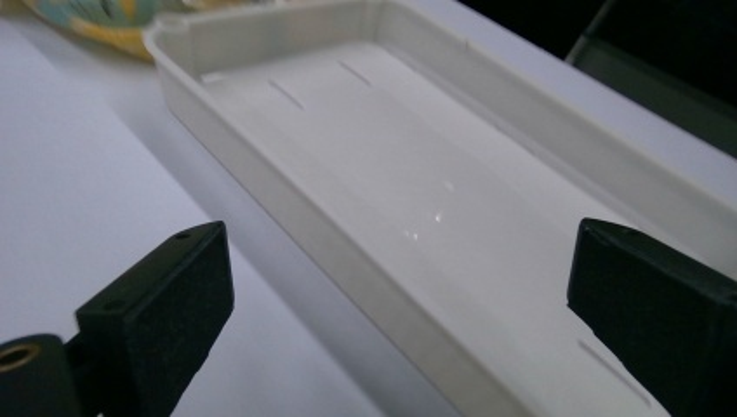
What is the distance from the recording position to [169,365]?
0.07 meters

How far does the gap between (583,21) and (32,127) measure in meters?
1.82

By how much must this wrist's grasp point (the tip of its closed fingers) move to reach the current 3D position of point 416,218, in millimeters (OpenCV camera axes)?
(17, -1, 91)

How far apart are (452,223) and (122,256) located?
0.16 m

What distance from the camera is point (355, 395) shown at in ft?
0.46

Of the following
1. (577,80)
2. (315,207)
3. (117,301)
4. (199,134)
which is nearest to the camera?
(117,301)

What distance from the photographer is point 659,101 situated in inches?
49.73

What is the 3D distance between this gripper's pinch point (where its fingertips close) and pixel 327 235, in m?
0.05

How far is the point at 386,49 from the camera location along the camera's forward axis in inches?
12.66

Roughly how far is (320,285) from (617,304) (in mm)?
116

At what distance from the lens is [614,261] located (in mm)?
78

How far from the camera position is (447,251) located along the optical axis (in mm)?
194

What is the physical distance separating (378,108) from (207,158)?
0.391ft

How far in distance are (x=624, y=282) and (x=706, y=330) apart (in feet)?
0.05

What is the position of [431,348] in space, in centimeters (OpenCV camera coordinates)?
(2.3, 5.1, 13.6)

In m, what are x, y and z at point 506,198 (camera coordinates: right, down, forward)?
(0.085, -0.006, 0.231)

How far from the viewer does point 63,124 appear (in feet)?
0.62

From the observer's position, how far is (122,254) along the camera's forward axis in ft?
0.51

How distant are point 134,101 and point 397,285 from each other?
18.5cm

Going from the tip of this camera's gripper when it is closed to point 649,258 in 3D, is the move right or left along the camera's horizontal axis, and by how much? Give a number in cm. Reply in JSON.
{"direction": "right", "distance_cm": 4.4}

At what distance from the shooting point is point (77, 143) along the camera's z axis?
7.25 inches

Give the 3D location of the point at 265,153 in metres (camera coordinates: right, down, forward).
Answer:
(-0.042, -0.022, 0.154)

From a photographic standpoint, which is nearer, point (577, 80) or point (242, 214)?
point (242, 214)

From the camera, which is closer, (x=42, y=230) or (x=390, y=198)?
(x=42, y=230)

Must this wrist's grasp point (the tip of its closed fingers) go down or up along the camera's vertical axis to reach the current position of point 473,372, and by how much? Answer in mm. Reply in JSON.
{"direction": "down", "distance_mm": 48}

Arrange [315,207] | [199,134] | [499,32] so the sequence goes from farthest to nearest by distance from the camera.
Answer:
1. [499,32]
2. [199,134]
3. [315,207]

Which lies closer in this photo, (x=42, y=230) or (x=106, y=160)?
(x=42, y=230)
